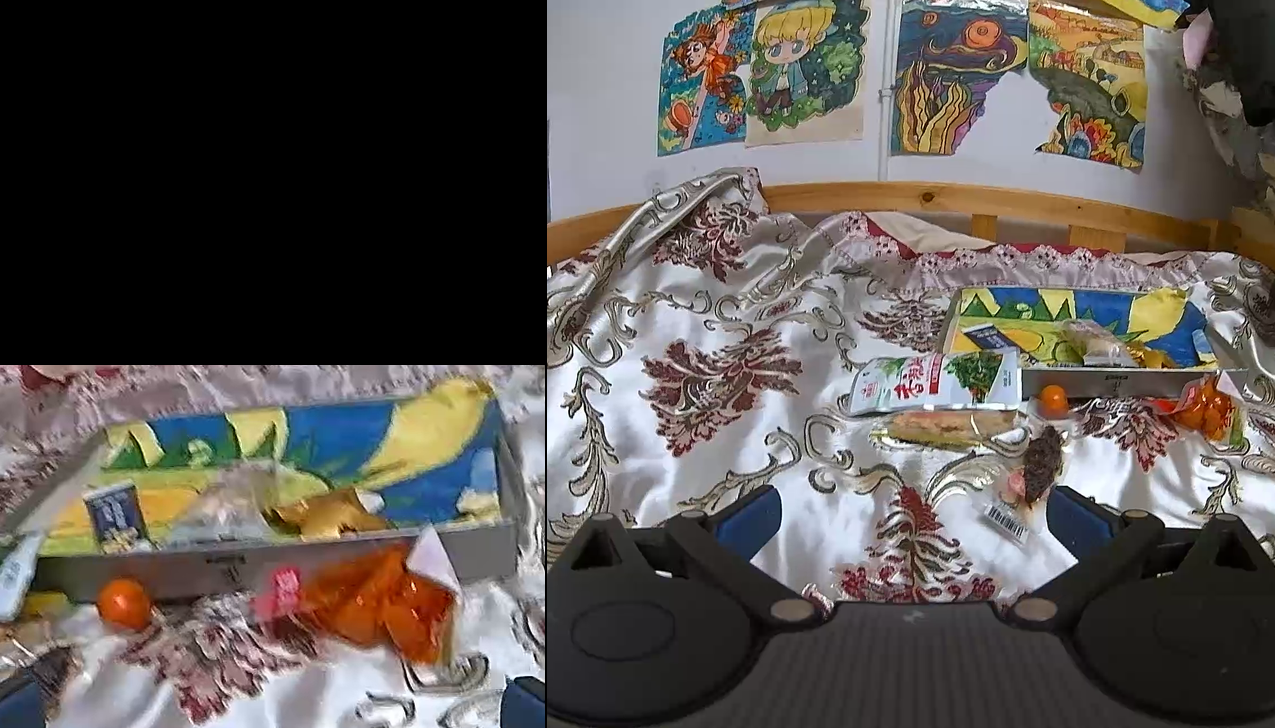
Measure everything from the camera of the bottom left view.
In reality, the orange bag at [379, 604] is 5.5 centimeters wide.
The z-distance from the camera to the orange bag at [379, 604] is 35.6 centimeters.
